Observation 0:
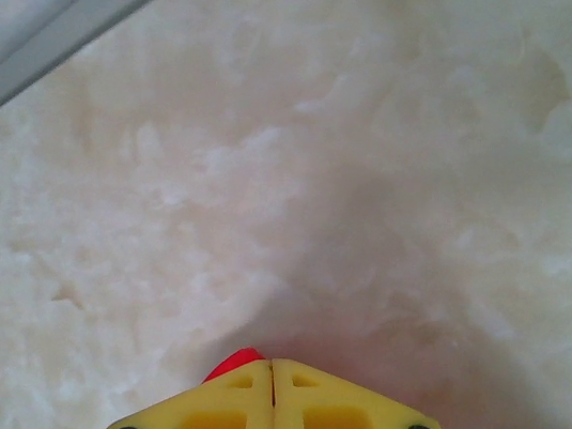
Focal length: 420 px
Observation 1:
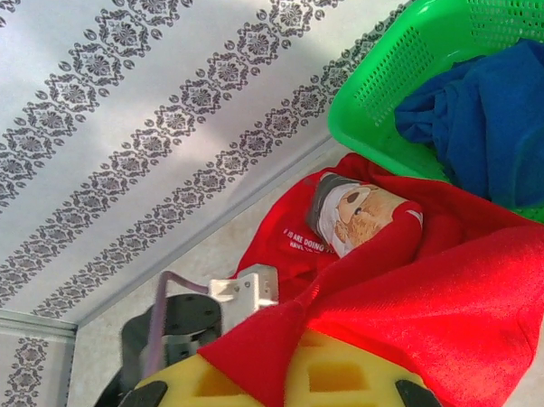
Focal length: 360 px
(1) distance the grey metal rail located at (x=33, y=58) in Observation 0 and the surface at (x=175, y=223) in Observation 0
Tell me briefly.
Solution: It's about 13.4 cm.
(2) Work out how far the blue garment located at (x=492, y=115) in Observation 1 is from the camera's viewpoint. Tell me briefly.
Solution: Roughly 36.2 cm from the viewpoint.
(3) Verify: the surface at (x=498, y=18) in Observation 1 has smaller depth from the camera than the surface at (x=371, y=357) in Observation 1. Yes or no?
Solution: no
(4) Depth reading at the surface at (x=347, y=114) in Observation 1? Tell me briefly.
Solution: That's 50.8 cm.
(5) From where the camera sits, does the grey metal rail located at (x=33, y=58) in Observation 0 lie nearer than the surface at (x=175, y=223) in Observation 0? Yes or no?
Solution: no
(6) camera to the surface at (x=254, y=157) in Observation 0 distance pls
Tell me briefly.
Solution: Around 15.5 cm.
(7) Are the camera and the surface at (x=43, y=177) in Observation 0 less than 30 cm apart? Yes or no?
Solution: yes
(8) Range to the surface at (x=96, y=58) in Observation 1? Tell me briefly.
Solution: The surface at (x=96, y=58) in Observation 1 sits about 47.9 cm away.
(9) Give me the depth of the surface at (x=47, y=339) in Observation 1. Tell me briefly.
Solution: Approximately 91.2 cm.
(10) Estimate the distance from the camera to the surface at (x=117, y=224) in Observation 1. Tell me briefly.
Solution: 71.8 cm or so.
